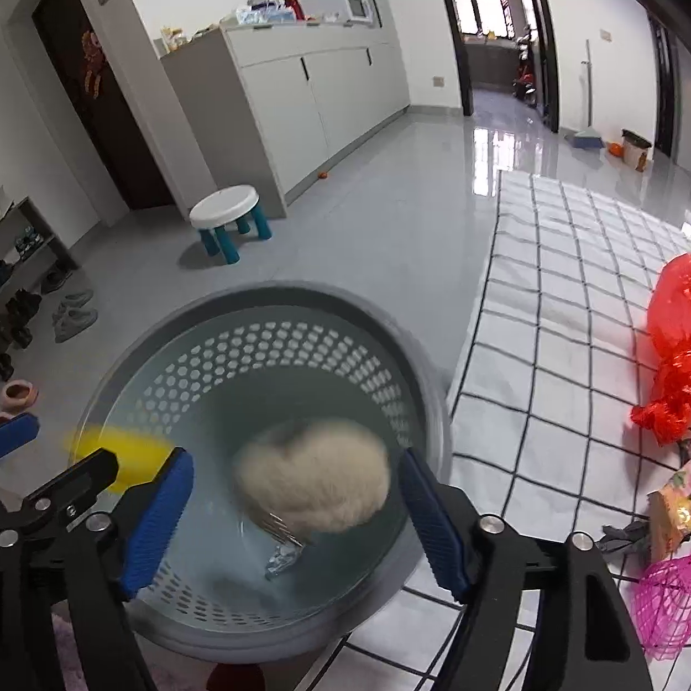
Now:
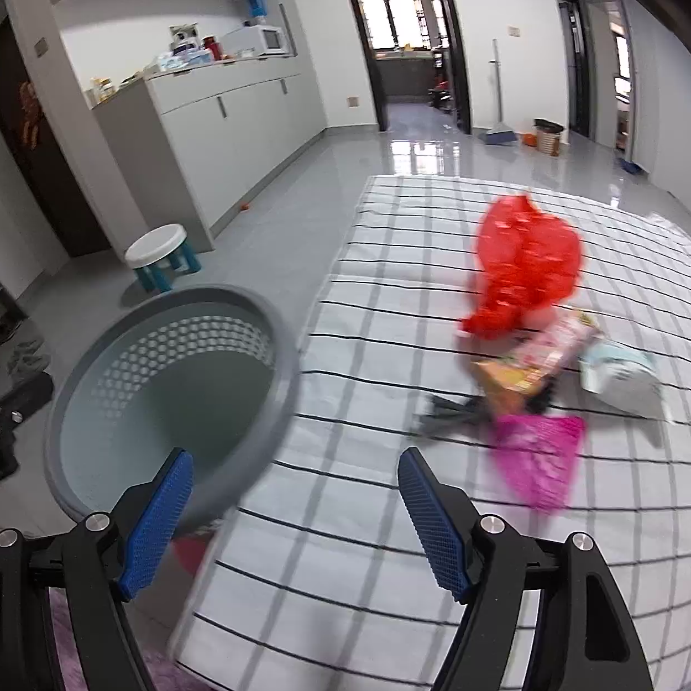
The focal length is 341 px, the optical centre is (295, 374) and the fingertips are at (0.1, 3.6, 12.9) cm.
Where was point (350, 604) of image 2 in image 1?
out of view
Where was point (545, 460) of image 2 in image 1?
[669, 596]
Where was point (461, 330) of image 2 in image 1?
[629, 419]
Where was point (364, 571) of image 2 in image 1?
out of view
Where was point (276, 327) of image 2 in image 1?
[421, 377]
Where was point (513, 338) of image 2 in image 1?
[678, 440]
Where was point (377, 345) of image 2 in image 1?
[542, 426]
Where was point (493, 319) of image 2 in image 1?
[675, 426]
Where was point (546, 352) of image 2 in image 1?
out of view
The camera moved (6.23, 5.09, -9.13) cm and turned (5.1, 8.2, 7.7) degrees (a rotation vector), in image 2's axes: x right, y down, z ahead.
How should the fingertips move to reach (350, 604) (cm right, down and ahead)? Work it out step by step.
In image 1: out of view, so can't triangulate
Depth by eye ~ 15.7 cm
Right of the camera ~ 3.1 cm
Down from the camera ~ 12.9 cm
Offset = (right, down, depth) - fingertips = (3.1, 12.9, 15.7) - (0.1, 3.6, 12.9) = (3.0, 9.3, 2.8) cm
Between the fingers? no
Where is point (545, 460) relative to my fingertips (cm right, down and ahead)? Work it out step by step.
In image 1: (669, 596)
Lens distortion: too large to triangulate
Depth by eye ~ 17.7 cm
Right of the camera ~ 16.8 cm
Down from the camera ~ 5.8 cm
Offset = (right, down, depth) - fingertips = (16.8, 5.8, 17.7) - (0.1, 3.6, 12.9) = (16.7, 2.2, 4.8) cm
Between the fingers? no
